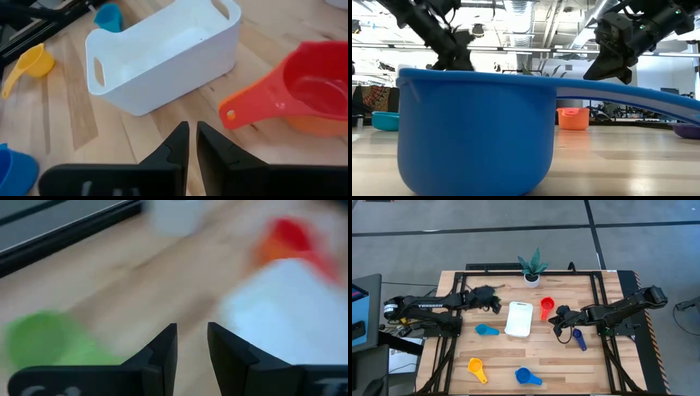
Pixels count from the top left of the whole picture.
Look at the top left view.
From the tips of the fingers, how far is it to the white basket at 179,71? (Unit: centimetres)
10.9 centimetres
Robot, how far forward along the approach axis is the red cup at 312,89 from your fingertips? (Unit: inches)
3.3 inches
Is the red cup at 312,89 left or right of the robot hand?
right
